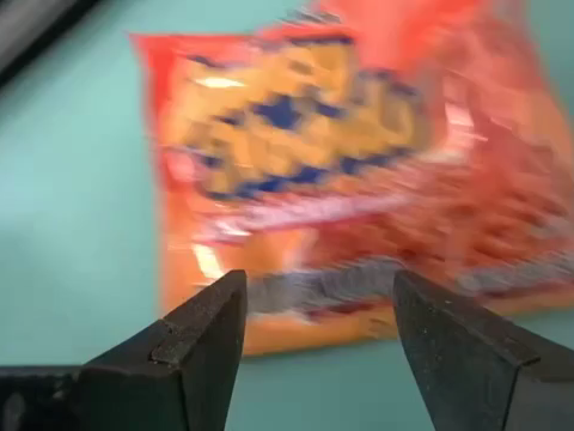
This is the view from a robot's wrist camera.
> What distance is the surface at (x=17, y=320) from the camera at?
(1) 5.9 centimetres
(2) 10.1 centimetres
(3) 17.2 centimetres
(3)
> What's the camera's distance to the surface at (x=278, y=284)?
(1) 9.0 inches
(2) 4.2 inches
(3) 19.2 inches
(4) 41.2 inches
(2)
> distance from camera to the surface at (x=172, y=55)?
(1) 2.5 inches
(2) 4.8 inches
(2)
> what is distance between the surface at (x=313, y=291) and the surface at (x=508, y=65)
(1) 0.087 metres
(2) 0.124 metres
(1)
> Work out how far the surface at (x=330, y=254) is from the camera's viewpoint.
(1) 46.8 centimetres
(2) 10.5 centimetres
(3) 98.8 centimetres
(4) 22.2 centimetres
(2)
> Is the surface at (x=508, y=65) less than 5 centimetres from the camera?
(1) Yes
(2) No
(2)
